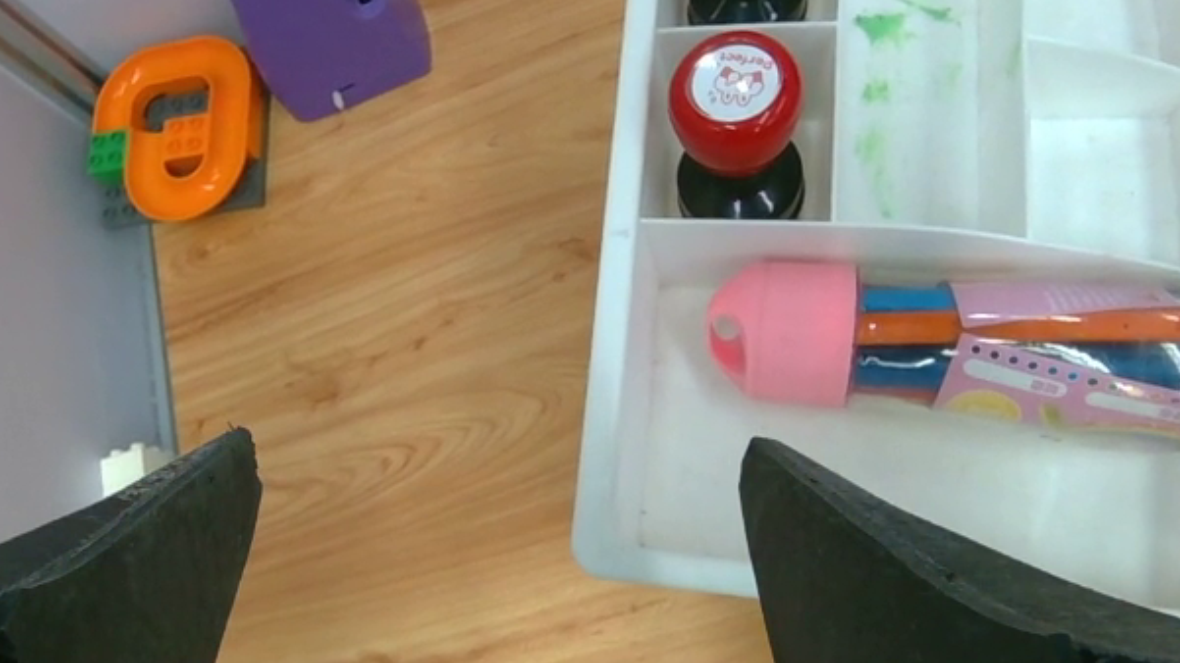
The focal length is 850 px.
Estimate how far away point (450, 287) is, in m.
0.539
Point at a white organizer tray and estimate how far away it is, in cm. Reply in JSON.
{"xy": [1008, 42], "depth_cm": 26.1}
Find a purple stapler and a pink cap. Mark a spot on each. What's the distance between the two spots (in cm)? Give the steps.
Purple stapler: at (326, 2), depth ≈ 51.0 cm
Pink cap: at (782, 310), depth ≈ 23.6 cm
Offset across the image ≈ 27.2 cm
Depth offset = 51.0 - 23.6 = 27.4 cm
Straight-line distance = sqrt(offset across the image^2 + depth offset^2) = sqrt(27.2^2 + 27.4^2) = 38.6 cm
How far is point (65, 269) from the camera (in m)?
0.575
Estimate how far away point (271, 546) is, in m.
0.525
